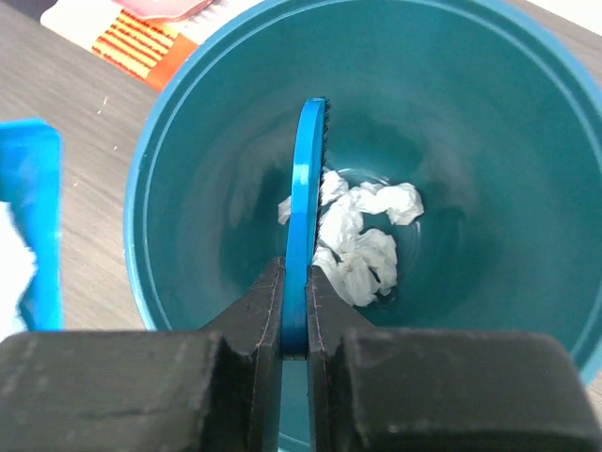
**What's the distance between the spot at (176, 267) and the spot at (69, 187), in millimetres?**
approx. 367 millimetres

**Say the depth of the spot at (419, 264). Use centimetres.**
approx. 41.2 centimetres

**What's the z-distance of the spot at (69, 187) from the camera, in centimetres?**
approx. 49.0 centimetres

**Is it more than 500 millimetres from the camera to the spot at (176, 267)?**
no

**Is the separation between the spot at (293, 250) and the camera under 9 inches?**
yes

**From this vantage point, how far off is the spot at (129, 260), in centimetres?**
approx. 18.6 centimetres

